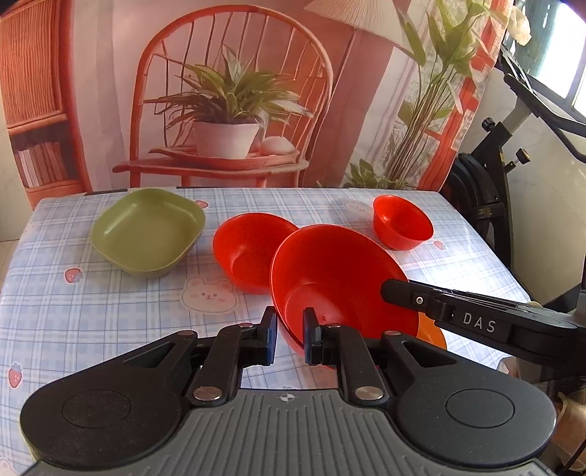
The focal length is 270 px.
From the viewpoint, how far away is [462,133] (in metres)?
0.687

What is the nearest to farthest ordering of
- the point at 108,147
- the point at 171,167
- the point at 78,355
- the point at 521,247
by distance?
the point at 78,355
the point at 108,147
the point at 171,167
the point at 521,247

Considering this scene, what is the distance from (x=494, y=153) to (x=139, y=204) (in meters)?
1.014

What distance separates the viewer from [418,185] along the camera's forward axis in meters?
0.813

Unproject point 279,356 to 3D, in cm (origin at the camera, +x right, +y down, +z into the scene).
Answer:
(-0.9, 11.8, 28.0)

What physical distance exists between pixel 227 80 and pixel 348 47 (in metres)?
0.258

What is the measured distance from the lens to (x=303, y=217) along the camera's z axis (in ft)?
1.485

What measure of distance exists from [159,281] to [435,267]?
17.32 inches

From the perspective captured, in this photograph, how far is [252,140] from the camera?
565 mm

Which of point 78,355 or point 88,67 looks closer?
point 78,355

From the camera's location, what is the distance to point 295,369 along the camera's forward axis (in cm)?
27.3

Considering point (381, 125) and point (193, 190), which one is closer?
point (193, 190)

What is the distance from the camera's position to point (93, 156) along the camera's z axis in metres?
0.453

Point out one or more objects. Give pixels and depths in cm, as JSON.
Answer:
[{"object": "large red bowl", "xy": [340, 282], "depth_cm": 21.0}, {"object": "medium red bowl", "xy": [252, 249], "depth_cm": 35.6}, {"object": "green plate", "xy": [148, 231], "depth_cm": 35.0}, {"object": "bench", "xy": [110, 315], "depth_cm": 25.9}]

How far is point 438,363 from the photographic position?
2.84 inches

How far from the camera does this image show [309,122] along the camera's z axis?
1.890 ft

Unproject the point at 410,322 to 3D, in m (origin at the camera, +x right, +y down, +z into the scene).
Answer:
(0.088, 0.054, 0.177)

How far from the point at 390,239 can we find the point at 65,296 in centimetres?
47.5
